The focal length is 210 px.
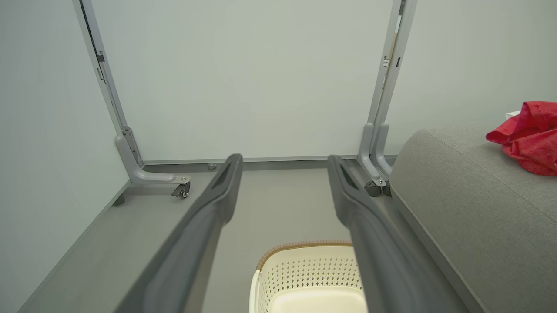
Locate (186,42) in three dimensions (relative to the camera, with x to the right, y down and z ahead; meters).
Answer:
(-0.297, -0.346, 0.677)

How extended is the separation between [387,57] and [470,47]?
0.324m

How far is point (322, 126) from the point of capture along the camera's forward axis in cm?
87.3

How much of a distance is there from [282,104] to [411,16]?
0.527 meters

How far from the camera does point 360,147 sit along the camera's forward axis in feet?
3.070

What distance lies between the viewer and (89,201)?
578mm

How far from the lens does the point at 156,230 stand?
26.79 inches

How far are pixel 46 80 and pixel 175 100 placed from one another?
351mm

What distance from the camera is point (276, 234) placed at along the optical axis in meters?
0.677

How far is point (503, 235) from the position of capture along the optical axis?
1.197 ft

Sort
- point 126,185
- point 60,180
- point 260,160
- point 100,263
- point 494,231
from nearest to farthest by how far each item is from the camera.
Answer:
point 494,231 < point 60,180 < point 100,263 < point 126,185 < point 260,160

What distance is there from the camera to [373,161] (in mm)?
944

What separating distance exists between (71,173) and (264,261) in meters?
0.534

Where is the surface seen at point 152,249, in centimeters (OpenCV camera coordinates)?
(-37.3, 29.7, 62.2)

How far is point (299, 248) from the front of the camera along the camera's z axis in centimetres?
47.2

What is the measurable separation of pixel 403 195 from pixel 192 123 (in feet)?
2.522

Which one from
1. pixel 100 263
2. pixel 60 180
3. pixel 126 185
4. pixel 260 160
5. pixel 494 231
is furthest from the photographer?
pixel 260 160

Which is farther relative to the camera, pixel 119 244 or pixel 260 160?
pixel 260 160

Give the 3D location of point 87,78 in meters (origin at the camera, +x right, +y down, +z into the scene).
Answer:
(-0.521, -0.196, 0.560)

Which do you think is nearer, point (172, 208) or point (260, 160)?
point (172, 208)

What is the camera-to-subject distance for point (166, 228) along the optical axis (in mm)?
687

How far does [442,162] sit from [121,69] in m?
0.992

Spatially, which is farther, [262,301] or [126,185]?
[126,185]
